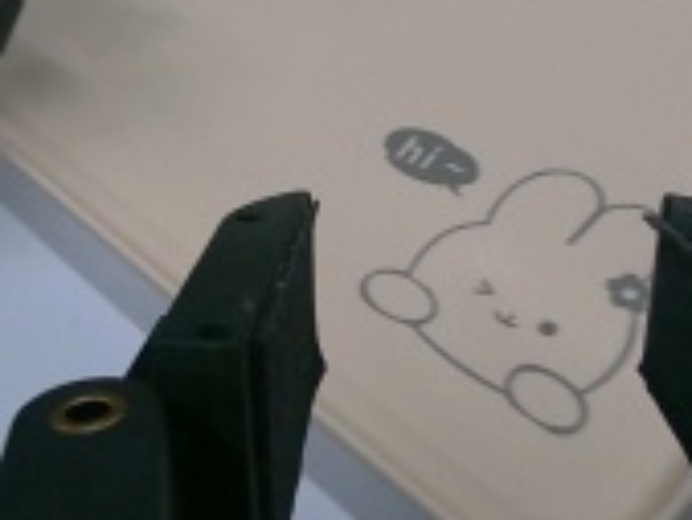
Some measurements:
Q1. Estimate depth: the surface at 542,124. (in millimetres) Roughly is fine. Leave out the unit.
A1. 264

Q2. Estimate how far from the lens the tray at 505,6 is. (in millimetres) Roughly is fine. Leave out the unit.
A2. 301

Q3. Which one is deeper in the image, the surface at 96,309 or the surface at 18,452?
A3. surface at 96,309

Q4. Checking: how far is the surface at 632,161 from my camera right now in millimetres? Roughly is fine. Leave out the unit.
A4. 250

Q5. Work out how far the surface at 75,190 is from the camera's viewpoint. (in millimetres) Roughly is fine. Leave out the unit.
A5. 272

